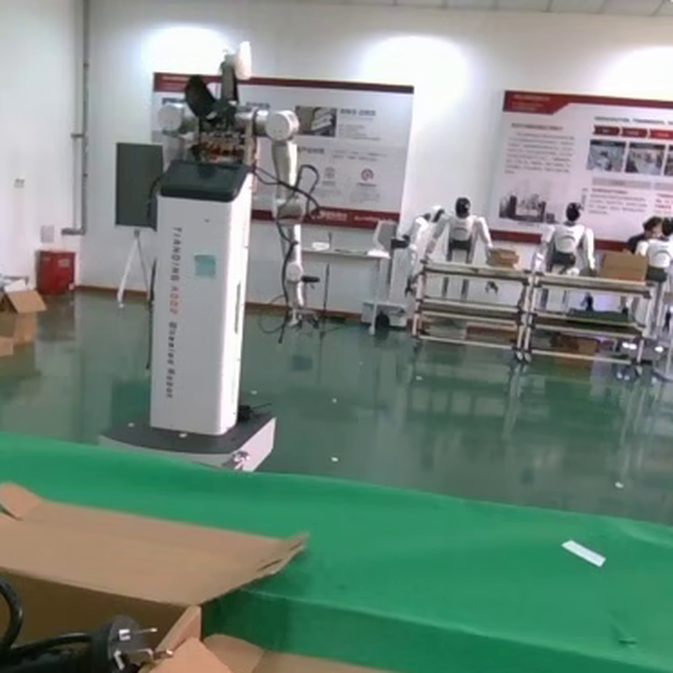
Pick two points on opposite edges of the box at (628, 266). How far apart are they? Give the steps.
Real span ≈ 33.8 cm
Opposite edges: (602, 263), (647, 269)
Span in the image = √((647 - 602)² + (269 - 263)²) = 45 px
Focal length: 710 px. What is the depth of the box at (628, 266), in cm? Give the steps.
Depth = focal length · real span / span in the image = 710 · 33.8 / 45 = 533.3 cm
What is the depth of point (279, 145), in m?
2.55
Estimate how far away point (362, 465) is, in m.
3.28
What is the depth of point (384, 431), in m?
3.80
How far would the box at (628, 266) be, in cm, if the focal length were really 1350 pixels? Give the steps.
Depth = focal length · real span / span in the image = 1350 · 33.8 / 45 = 1014.0 cm
